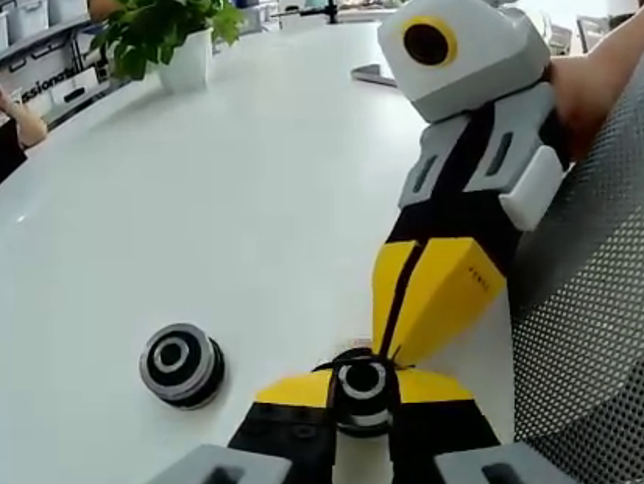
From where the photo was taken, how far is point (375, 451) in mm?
117

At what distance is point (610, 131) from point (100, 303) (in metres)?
0.341

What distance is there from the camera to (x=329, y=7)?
1.589 metres

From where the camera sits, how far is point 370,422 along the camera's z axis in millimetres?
116

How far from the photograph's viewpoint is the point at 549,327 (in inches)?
5.92

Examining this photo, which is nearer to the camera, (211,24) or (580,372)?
(580,372)

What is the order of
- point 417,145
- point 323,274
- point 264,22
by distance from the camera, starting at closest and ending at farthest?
point 323,274
point 417,145
point 264,22

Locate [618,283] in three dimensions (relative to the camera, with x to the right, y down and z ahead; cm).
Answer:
(14.1, 2.4, 11.1)

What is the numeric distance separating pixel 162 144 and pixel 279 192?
25.3 centimetres

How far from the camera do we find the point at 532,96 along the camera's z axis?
0.368 ft

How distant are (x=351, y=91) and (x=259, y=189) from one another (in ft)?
0.903

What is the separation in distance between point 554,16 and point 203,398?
559.1 cm

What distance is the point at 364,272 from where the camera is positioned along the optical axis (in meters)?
0.193

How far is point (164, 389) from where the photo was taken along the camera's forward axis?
0.427 ft

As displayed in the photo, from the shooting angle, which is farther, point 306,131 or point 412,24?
point 306,131

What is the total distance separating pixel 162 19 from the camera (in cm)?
51.4

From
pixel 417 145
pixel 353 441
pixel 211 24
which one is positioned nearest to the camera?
pixel 353 441

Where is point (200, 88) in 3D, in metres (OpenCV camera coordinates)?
(-0.280, -0.327, 0.636)

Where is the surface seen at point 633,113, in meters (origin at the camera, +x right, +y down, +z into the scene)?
(0.154, -0.064, 0.100)

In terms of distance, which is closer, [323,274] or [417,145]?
[323,274]

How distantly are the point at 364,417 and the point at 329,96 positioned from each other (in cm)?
44.1

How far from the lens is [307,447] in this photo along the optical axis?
68 millimetres

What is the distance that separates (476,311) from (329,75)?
556 mm
